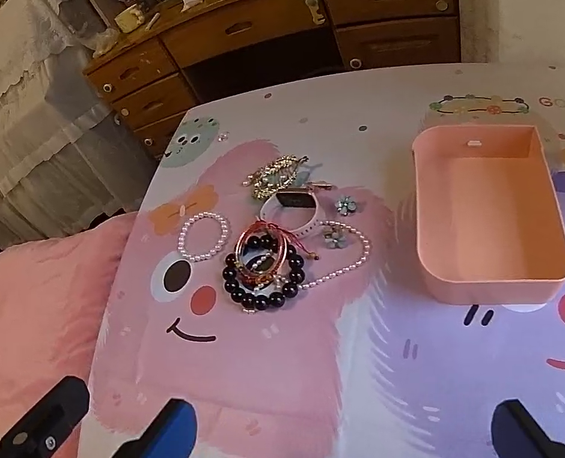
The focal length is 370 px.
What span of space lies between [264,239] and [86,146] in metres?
1.198

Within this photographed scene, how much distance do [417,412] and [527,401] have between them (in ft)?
0.298

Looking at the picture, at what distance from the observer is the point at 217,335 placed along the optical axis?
357 mm

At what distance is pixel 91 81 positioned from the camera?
3.681 feet

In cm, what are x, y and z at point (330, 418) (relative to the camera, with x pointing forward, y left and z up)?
(27.0, -3.6, -15.4)

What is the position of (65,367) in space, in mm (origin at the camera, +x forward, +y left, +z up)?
(611, 450, -248)

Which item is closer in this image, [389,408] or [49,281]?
[389,408]

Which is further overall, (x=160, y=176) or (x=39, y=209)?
(x=39, y=209)

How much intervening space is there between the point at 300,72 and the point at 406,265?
2.939ft

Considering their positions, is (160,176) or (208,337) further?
(160,176)

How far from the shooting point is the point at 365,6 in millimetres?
829

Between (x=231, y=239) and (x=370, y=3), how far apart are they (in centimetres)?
77.7

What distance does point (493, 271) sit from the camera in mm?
283

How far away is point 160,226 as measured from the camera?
1.607ft

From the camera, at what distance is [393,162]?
0.396m

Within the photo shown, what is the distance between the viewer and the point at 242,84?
1.121m

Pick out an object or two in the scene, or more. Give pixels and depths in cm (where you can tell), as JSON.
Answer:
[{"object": "empty pink tray", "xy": [490, 213], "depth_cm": 31.4}, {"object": "white wristband", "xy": [292, 207], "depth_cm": 41.2}, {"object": "black bead bracelet", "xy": [263, 277]}, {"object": "white pearl bracelet", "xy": [203, 238]}]

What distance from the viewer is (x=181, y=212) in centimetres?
48.7
